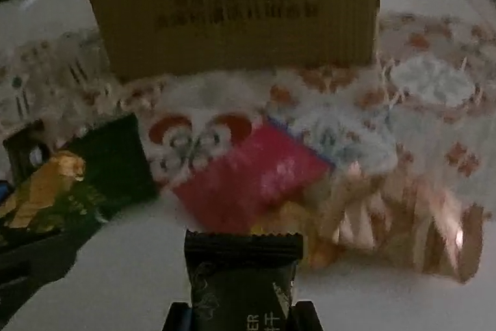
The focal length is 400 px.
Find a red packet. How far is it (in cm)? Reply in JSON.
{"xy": [269, 166], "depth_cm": 21.5}
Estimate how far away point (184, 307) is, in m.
0.110
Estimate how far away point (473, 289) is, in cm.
17.5
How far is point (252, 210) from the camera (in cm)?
20.4
